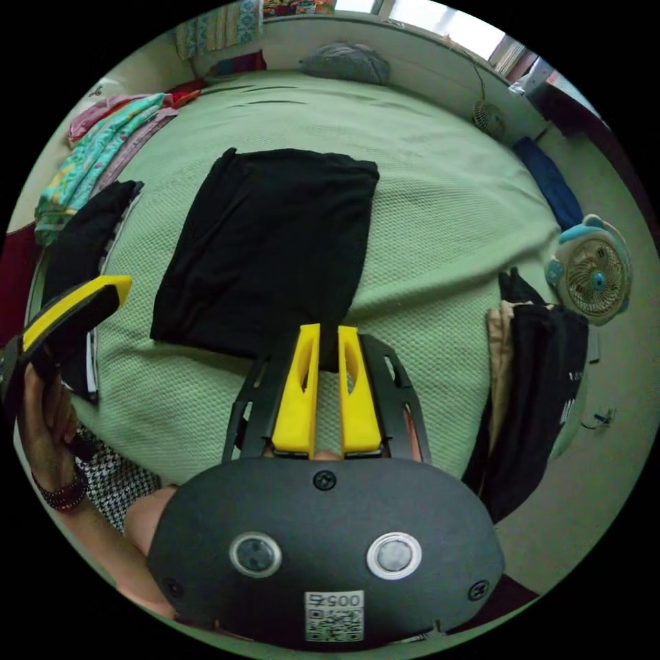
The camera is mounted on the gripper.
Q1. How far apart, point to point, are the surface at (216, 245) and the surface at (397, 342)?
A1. 10.5 inches

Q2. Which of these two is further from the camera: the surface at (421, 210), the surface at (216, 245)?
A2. The surface at (421, 210)

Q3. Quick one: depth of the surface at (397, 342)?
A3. 9.2 inches

